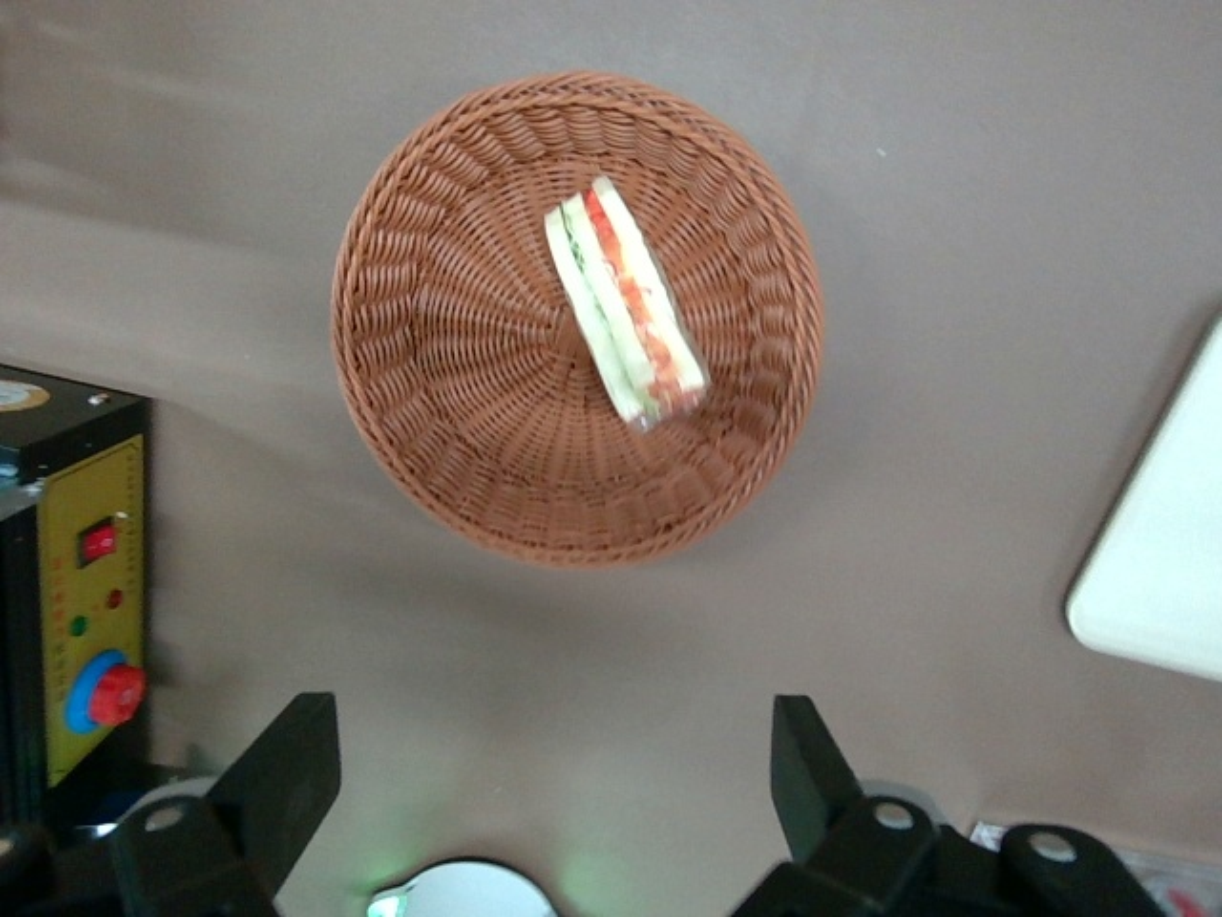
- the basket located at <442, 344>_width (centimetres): 29.0
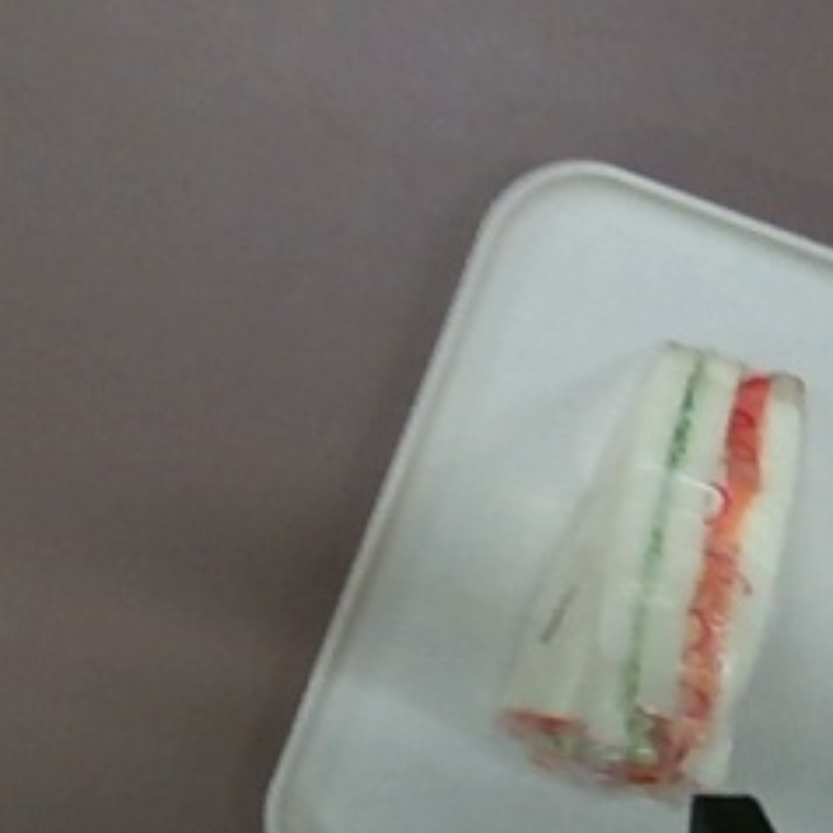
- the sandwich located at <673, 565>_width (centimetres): 6.8
